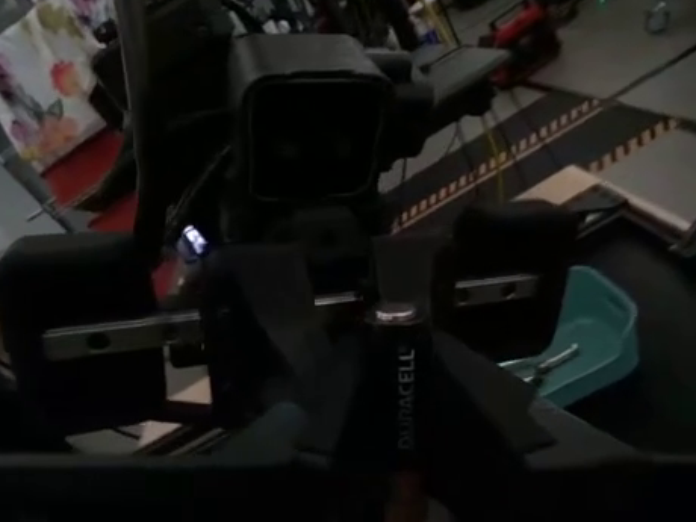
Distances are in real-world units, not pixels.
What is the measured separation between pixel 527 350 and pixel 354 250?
0.076m

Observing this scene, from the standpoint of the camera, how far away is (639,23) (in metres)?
3.131

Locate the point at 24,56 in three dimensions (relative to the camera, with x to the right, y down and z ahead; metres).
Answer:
(-1.056, -0.668, 1.579)

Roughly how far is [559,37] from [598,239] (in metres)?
3.786

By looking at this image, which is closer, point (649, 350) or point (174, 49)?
point (174, 49)

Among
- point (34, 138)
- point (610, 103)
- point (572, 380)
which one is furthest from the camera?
point (610, 103)

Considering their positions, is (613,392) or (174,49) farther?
(613,392)

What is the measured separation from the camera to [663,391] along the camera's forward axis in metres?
0.386

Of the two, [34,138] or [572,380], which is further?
[34,138]

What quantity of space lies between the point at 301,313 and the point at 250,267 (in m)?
0.021

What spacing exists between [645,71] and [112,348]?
10.183 ft

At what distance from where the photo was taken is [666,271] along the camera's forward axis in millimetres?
476

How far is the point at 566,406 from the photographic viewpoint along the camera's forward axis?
403mm

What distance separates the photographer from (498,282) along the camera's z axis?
165 mm

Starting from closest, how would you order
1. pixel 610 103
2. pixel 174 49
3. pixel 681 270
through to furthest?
1. pixel 174 49
2. pixel 681 270
3. pixel 610 103

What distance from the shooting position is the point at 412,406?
9.6cm

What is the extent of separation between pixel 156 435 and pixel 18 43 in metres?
1.512

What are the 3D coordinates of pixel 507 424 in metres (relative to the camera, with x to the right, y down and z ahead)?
(0.021, 0.022, 0.066)

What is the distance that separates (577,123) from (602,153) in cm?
40.4

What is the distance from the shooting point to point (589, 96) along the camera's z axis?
8.760 ft

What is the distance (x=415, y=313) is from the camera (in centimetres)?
9.5

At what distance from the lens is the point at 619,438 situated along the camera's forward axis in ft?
1.232

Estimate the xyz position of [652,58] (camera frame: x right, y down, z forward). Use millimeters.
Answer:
(1651, -1098, 2654)
